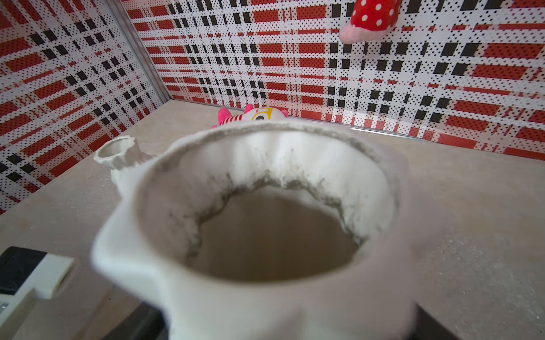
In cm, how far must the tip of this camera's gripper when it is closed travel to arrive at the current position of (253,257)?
2.7

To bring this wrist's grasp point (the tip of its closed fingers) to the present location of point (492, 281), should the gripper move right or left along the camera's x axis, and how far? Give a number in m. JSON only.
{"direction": "right", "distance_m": 0.293}

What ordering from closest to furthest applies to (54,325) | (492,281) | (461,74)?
1. (492,281)
2. (54,325)
3. (461,74)

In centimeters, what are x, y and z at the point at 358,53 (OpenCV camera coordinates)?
(19.3, -24.3, 43.8)

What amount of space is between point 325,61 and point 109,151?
477 mm

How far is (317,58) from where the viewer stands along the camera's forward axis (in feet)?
1.588

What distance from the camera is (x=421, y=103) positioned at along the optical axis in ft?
1.456

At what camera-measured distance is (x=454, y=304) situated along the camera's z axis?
245 mm

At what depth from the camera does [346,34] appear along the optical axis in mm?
329

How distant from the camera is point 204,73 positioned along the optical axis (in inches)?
26.56

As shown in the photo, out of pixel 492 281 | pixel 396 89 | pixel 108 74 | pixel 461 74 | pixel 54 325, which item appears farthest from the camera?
pixel 108 74

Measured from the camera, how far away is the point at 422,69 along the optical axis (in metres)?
0.402

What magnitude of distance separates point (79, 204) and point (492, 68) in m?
0.914

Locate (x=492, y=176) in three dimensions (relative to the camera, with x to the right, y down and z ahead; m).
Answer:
(0.419, 0.016, 0.366)

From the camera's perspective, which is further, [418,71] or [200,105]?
[200,105]

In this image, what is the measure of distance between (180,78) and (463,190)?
892 millimetres

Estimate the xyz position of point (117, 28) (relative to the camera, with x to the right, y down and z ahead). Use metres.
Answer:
(-0.536, -0.441, 0.648)

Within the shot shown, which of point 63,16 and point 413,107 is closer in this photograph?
point 413,107

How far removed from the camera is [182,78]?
73.5 cm

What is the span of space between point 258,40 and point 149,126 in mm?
479

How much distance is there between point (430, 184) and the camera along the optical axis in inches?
14.64

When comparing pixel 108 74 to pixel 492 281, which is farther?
pixel 108 74

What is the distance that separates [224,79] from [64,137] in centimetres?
52.4

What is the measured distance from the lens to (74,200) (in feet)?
1.548

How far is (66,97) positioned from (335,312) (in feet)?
2.849

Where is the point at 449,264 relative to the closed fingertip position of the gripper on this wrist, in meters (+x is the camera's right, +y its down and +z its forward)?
(0.253, 0.081, 0.181)

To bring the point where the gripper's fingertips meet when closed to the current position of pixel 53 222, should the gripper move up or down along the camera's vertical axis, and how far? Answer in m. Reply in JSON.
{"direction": "down", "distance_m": 0.066}
